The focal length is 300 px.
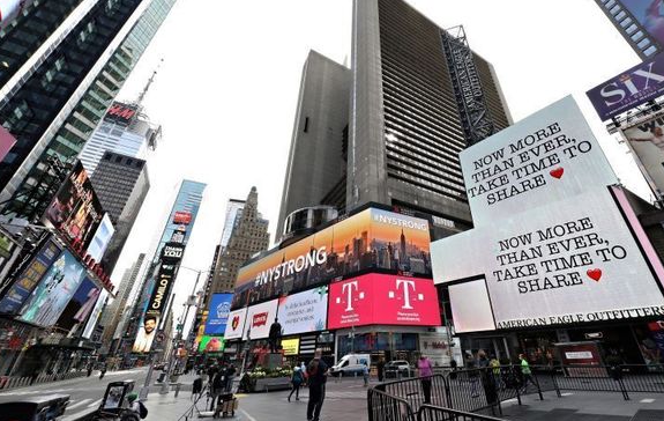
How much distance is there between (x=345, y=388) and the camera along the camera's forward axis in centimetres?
2022

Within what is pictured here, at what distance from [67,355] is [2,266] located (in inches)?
1192

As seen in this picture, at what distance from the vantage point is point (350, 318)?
40599mm

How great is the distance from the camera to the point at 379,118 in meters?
73.3

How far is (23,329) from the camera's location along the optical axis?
3374 cm

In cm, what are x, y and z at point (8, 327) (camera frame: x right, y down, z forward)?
(-3203, 1167, 3094)

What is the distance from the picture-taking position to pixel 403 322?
39373 millimetres

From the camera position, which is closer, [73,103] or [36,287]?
[36,287]

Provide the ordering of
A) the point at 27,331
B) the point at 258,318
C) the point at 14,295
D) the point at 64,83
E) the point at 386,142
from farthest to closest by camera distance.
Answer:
the point at 386,142, the point at 258,318, the point at 64,83, the point at 27,331, the point at 14,295

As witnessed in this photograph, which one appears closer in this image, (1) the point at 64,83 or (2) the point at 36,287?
(2) the point at 36,287

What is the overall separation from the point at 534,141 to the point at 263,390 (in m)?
25.6

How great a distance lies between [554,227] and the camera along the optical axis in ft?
61.6

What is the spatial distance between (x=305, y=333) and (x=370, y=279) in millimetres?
14870

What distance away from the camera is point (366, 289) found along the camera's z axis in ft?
133

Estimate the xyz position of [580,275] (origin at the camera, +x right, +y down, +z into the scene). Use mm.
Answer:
(14665, 3840, 17094)

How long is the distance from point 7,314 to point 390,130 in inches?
2812

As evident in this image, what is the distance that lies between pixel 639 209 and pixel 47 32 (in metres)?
64.3

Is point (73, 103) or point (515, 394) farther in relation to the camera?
point (73, 103)

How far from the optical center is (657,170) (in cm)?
1933

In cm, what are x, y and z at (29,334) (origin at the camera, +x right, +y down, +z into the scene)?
(-3421, 1412, 3523)

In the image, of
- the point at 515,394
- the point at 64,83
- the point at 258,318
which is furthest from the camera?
the point at 258,318

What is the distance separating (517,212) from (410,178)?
166 feet

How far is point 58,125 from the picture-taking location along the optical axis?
52.4m
